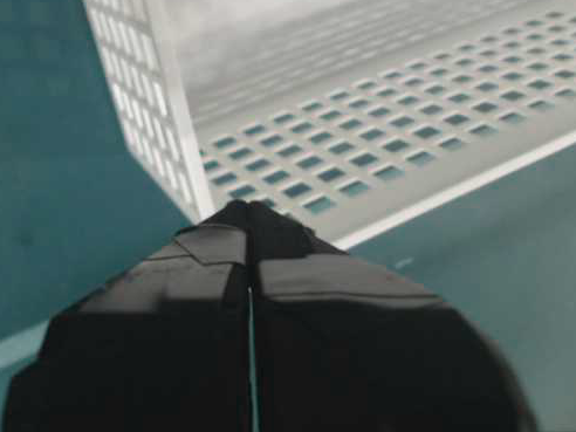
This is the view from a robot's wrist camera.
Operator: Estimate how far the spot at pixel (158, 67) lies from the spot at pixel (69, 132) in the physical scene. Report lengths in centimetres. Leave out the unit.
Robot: 11.4
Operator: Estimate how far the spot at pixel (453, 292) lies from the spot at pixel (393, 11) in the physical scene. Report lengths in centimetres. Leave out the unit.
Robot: 16.9
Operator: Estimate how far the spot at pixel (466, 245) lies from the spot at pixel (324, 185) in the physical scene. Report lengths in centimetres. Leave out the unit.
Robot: 17.3
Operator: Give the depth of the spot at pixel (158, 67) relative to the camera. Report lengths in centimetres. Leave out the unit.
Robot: 22.9
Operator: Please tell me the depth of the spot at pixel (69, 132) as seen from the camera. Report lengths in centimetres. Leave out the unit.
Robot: 32.8
